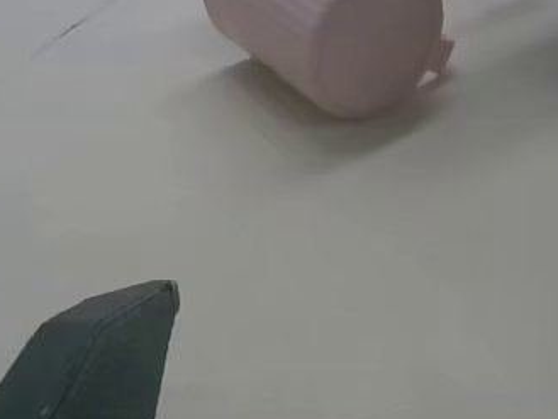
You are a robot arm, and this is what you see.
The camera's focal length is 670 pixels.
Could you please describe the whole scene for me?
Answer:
A pale pink, mug-like object lies on its side on a plain, light-coloured surface near the top of the view. A dark, angular gripper finger reaches in from the lower left. The surface between them is mostly empty, with soft shadows around the pink object.
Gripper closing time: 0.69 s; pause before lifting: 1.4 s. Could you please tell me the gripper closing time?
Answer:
The gripper closing time is 0.69 s.
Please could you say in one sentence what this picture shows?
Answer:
The picture shows a pale pink, mug-like object tipped over on a light surface, with a dark gripper finger at the lower left.
How far do you reckon the point at (83, 407) is from the point at (397, 178) in centimetres? Number only.
Answer:
21.3
Tell me the depth offset from the point at (83, 407) to the point at (326, 190). (Unit: centimetres) Number only.
Answer:
19.9
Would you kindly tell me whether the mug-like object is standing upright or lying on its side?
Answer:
It is lying on its side.
Estimate how far from the lens the point at (124, 311) is. (Unit: centimetres) Number only.
Answer:
8.3
